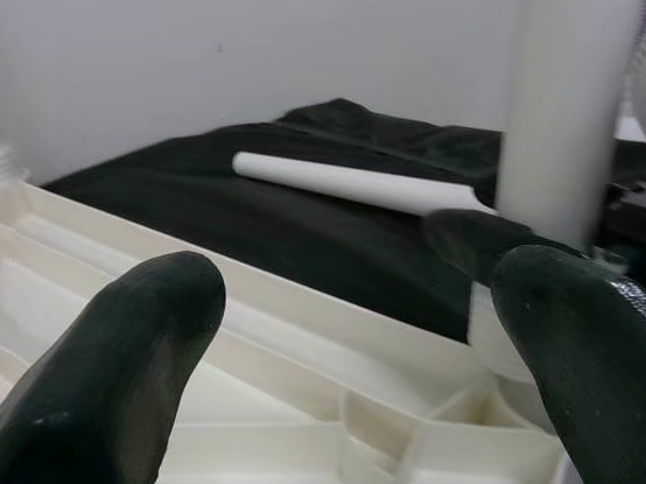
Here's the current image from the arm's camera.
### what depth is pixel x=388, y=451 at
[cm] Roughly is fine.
Approximately 22 centimetres.

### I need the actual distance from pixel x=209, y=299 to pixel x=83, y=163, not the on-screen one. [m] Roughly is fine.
Approximately 0.53 metres.

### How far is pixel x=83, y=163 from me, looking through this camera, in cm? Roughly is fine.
Approximately 54 centimetres.

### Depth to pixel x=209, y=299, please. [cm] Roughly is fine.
Approximately 9 centimetres.

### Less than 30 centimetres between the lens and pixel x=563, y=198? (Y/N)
Y.

